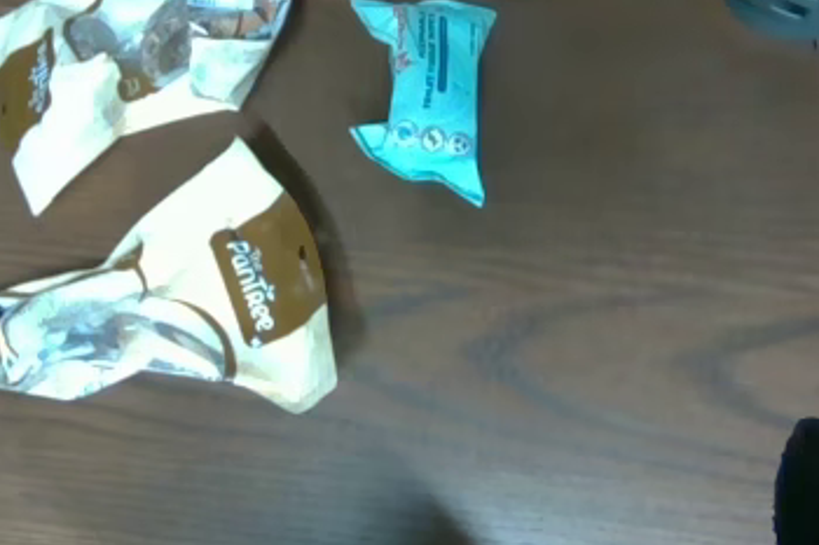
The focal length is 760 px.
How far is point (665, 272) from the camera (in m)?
0.407
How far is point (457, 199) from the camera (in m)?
0.438
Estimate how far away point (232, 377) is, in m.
0.404
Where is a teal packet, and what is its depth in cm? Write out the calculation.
Pixel: (424, 143)
Edges: (412, 182), (424, 0)
Span in the image = √((424 − 412)² + (182 − 0)²) = 182 px
True span ≈ 10.6 cm
Depth = focal length × true span ÷ span in the image = 760 × 10.6 ÷ 182 = 44.3 cm
